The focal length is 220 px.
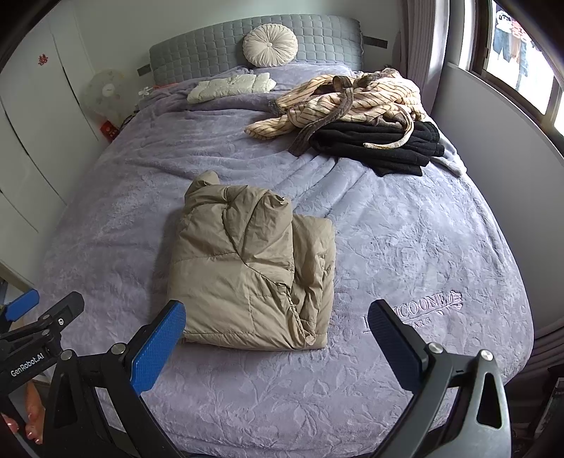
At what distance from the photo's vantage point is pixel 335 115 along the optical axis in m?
0.512

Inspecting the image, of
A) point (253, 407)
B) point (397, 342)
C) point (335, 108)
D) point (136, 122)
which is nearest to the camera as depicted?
point (397, 342)

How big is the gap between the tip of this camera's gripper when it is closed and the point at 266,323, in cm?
17.3

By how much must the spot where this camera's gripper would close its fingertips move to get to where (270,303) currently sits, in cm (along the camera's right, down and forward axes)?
(-1.3, 5.5, 17.5)

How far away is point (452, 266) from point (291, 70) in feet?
4.068

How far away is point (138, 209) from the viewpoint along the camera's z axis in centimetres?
54.7

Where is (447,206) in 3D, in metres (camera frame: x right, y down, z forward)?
(0.470, -0.093, 0.463)

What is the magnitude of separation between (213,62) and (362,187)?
123.0 centimetres

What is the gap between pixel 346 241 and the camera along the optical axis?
1.434 ft

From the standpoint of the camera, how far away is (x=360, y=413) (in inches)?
9.25

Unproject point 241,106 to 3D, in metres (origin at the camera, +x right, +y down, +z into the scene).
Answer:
(-0.159, -0.576, 0.797)

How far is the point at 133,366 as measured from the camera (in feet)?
0.198

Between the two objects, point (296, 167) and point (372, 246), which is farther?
point (296, 167)

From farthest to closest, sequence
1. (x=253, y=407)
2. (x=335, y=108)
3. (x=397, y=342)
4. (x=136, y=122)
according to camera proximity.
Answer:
(x=136, y=122)
(x=335, y=108)
(x=253, y=407)
(x=397, y=342)

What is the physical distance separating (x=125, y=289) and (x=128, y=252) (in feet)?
0.349

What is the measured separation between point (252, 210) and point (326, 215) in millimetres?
196

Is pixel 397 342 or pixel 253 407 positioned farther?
pixel 253 407

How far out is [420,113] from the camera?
56.4 cm

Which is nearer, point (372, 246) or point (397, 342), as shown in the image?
point (397, 342)

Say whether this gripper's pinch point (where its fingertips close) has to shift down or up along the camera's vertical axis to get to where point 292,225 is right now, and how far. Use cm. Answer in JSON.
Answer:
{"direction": "up", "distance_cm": 6.0}

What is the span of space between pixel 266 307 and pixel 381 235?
300mm

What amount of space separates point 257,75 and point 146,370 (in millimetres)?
1227

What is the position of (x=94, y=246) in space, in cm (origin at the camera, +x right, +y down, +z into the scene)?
(-57.0, 1.9, 49.1)

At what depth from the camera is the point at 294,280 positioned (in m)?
0.348

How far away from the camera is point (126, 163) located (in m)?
0.667

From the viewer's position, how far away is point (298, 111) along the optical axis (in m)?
0.578

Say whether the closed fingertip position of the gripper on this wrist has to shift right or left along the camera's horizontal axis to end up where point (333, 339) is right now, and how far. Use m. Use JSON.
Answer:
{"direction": "right", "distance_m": 0.093}
